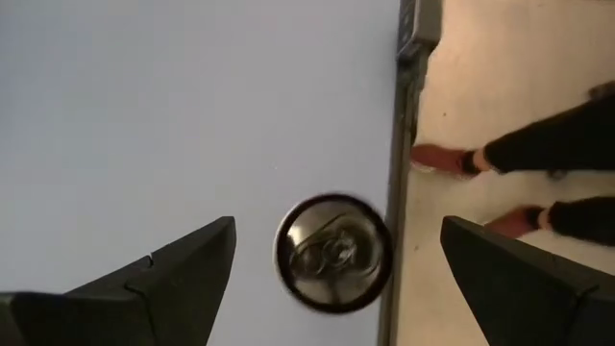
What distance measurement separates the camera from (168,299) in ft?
0.216

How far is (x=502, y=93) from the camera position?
113.9cm

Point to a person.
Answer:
(538, 158)

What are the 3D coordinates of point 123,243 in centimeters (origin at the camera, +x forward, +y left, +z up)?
(28.7, 17.4, -6.3)

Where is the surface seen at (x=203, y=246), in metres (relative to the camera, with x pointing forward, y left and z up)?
(0.081, 0.028, -0.019)

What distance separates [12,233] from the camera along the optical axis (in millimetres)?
282

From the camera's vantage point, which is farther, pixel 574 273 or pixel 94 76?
pixel 94 76

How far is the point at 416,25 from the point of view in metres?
0.278

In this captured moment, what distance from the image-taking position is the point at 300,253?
146 millimetres

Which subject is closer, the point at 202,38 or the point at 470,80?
the point at 202,38

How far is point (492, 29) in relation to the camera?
1146 millimetres

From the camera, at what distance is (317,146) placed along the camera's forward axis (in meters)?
0.310

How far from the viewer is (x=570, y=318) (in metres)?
0.060

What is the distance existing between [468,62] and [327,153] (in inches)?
42.60

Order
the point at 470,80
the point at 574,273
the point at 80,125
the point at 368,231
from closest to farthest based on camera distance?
the point at 574,273 < the point at 368,231 < the point at 80,125 < the point at 470,80

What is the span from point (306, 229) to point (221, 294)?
0.061 meters

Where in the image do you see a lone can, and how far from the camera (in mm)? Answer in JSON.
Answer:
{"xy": [334, 252], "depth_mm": 147}

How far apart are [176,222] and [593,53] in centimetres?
154.0

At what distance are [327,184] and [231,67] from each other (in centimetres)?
15.2
